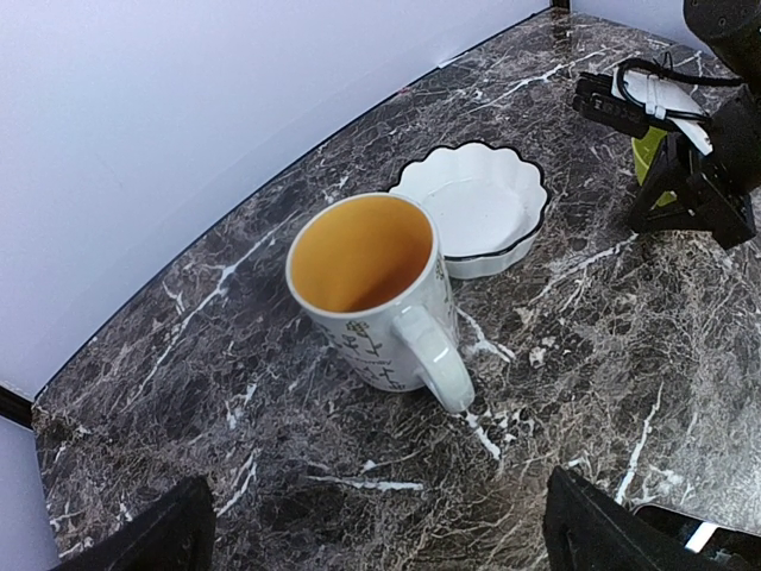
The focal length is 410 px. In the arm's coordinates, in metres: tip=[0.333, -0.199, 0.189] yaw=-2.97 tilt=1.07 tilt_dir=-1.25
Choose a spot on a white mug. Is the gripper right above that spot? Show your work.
White mug: at (369, 290)
Spot straight below the gripper: (453, 526)
Offset right in the picture ≈ -0.039 m
Offset up in the picture ≈ 0.156 m
Picture right, in the arm's axes = (cos(yaw), sin(yaw)) = (cos(-2.97), sin(-2.97)) = (-0.985, -0.171)
Picture up, in the arm's axes = (-sin(yaw), cos(yaw)) = (0.171, -0.985)
Move = offset right × picture right + offset up × picture up = -0.039 × (-0.985, -0.171) + 0.156 × (0.171, -0.985) = (0.065, -0.147) m
Goal = tip + move = (0.333, -0.199) + (0.065, -0.147) = (0.398, -0.346) m
Length of the move = √(0.065² + (-0.147)²) = 0.161 m
Lined up (within 0.02 m)? 0.161 ≥ 0.02, so no
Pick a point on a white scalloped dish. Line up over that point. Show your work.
White scalloped dish: at (475, 207)
Spot straight below the gripper: (453, 526)
Offset right in the picture ≈ 0.050 m
Offset up in the picture ≈ 0.259 m
Picture right, in the arm's axes = (cos(yaw), sin(yaw)) = (cos(-2.97), sin(-2.97)) = (-0.985, -0.171)
Picture up, in the arm's axes = (-sin(yaw), cos(yaw)) = (0.171, -0.985)
Move = offset right × picture right + offset up × picture up = 0.050 × (-0.985, -0.171) + 0.259 × (0.171, -0.985) = (-0.005, -0.264) m
Goal = tip + move = (0.333, -0.199) + (-0.005, -0.264) = (0.328, -0.463) m
Length of the move = √((-0.005)² + (-0.264)²) = 0.264 m
Lined up to begin with (within 0.02 m)? 0.264 ≥ 0.02, so no
